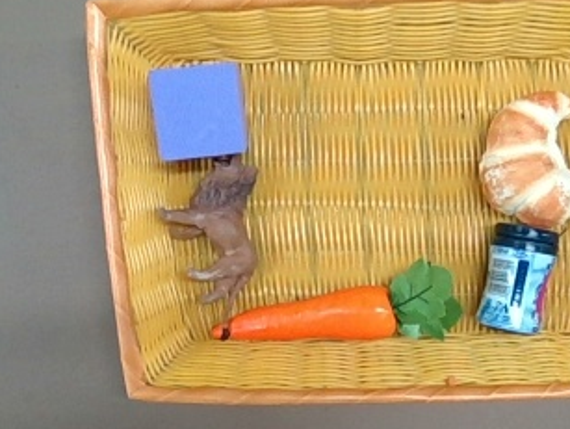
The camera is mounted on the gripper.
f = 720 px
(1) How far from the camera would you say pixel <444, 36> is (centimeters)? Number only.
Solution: 52.6
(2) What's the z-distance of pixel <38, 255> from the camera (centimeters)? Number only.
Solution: 58.7
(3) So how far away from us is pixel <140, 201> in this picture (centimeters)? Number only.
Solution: 53.5
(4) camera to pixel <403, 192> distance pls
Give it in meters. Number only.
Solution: 0.557
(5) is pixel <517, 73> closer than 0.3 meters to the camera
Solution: No
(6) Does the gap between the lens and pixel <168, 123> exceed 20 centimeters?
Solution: Yes
